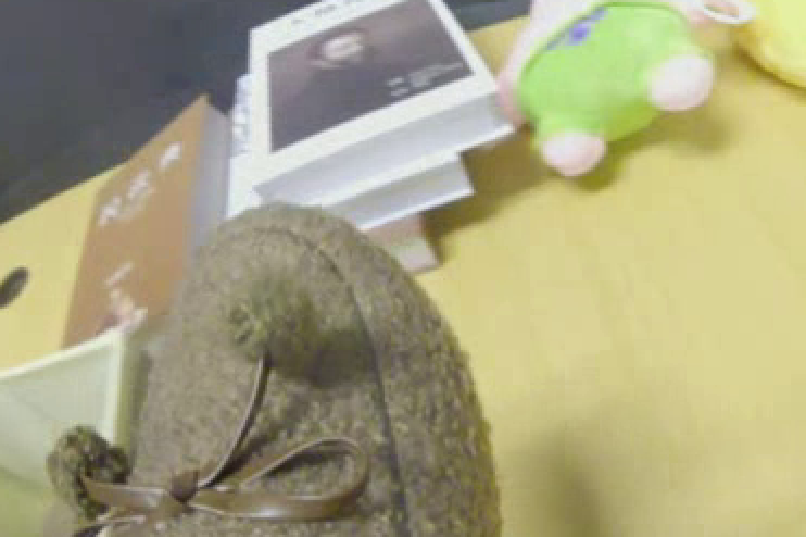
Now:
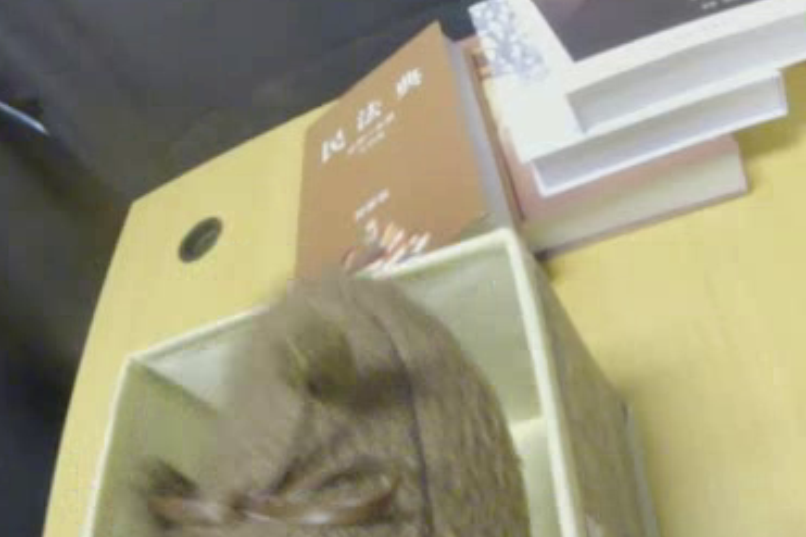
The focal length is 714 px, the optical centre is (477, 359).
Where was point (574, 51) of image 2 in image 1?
[276, 140]
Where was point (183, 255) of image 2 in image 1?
out of view
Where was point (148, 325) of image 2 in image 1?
out of view
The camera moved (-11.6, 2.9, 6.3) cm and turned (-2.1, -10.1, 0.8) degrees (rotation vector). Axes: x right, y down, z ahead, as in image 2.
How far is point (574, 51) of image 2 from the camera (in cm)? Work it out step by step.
In image 1: (276, 140)
Lens distortion: too large to triangulate
Depth ~ 38.5 cm
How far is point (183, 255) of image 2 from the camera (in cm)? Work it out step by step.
In image 1: out of view, so can't triangulate
Depth ~ 67.4 cm
